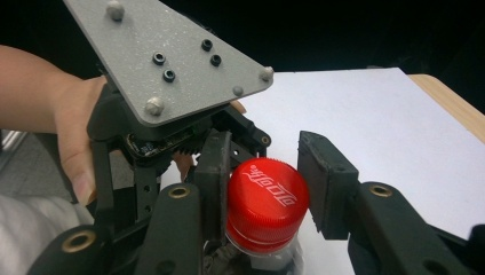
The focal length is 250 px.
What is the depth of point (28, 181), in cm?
110.6
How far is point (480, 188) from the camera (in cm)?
33.0
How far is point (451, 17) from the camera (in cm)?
118.2
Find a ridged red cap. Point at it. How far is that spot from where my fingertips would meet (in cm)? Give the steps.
Where the fingertips would meet: at (261, 151), depth ≈ 11.2 cm
Ridged red cap: at (265, 203), depth ≈ 9.4 cm
Forward = object depth - fingertip depth = 9.4 - 11.2 = -1.8 cm
Right of the fingertips ≈ 0.0 cm
Down from the fingertips ≈ 1.8 cm
Total distance = √(forward² + right² + down²) = √((-1.8)² + 0.0² + 1.8²) = 2.5 cm
